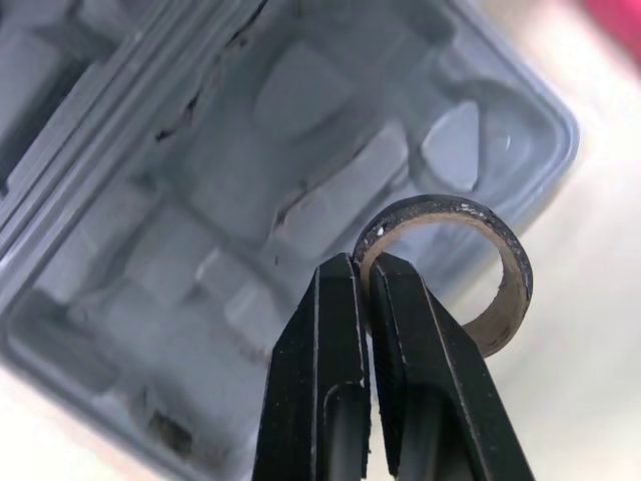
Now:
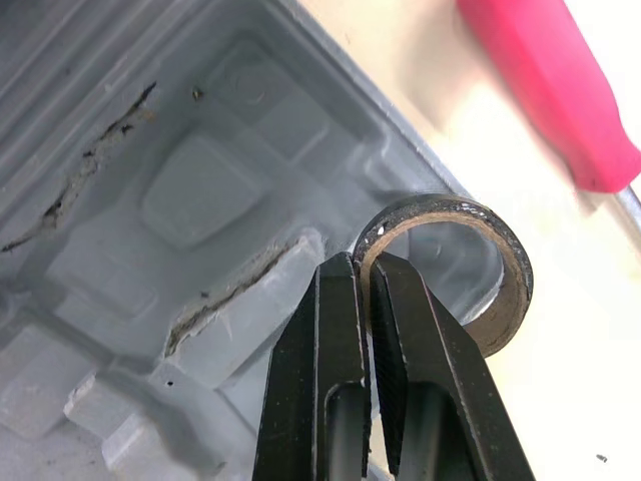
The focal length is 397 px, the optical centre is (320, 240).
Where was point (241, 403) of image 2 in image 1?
hidden
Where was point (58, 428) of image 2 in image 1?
[194, 292]
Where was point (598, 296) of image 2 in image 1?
out of view
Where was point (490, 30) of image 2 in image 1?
out of view
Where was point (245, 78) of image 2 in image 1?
out of view
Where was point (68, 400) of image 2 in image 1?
[202, 267]
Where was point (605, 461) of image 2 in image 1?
out of view
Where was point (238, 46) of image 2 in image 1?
out of view
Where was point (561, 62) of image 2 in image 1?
out of view
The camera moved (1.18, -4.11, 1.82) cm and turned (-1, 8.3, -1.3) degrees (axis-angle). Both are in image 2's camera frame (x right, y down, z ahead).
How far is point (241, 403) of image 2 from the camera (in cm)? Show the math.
Match in image 1: hidden, so can't triangulate
Depth: about 12.4 cm
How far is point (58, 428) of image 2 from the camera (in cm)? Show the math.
Match in image 1: (194, 292)
Lens distortion: small
Corrected for the turn = (194, 292) rotated by (1, -8.3, 1.3) degrees = (126, 284)
Parallax in y = 284 - 428 = -144 px
Pixels from centre = 284 - 240 = 44 px
Depth = (focal length * move down - pixels from centre * move ahead) / parallax = (397 * (-4.11) - 44 * 1.82) / (-144) = (-1631.67 - 80.08) / (-144) = -1711.75 / (-144) = 11.9 cm
